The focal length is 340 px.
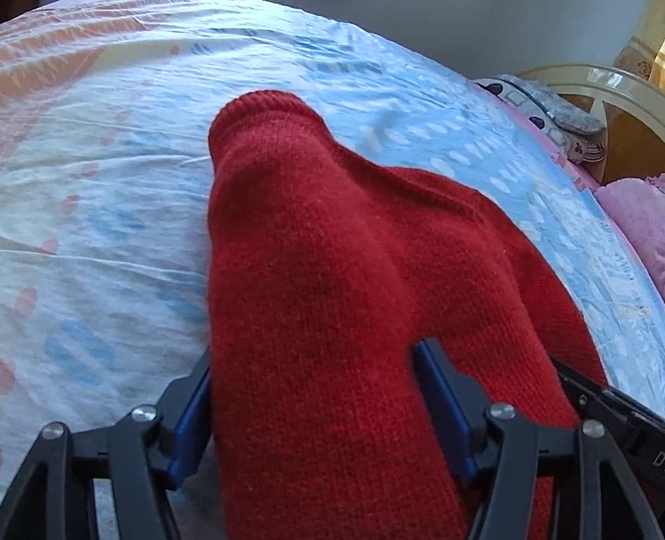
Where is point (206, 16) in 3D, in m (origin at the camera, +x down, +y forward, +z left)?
(-0.453, 0.447, 0.222)

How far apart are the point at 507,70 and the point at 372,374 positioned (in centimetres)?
219.7

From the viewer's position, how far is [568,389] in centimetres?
12.1

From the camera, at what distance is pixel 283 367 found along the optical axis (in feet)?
0.296

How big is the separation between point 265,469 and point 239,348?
3.6cm

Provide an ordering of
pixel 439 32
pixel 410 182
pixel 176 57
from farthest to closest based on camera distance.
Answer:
1. pixel 439 32
2. pixel 176 57
3. pixel 410 182

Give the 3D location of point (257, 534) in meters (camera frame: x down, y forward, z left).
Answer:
(0.070, 0.068, 0.019)

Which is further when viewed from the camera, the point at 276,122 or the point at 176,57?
the point at 176,57

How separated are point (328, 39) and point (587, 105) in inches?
52.51

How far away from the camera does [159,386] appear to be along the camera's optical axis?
105 mm

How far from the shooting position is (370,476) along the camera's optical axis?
76mm

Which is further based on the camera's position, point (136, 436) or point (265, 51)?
point (265, 51)

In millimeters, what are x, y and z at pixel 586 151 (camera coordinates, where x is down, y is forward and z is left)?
(-472, 1035, -1053)

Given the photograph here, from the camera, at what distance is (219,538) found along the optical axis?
0.256 feet

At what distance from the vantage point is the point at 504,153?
1.575 ft

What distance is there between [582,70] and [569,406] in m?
1.818

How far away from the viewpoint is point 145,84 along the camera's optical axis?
0.225 metres

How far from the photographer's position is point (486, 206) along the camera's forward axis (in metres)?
0.194

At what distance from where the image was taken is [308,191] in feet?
0.391

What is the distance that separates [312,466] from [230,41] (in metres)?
0.479

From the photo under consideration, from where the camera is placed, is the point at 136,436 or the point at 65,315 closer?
the point at 136,436

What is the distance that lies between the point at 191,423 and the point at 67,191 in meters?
0.145

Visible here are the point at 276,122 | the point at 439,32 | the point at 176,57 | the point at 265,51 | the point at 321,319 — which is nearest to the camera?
the point at 321,319
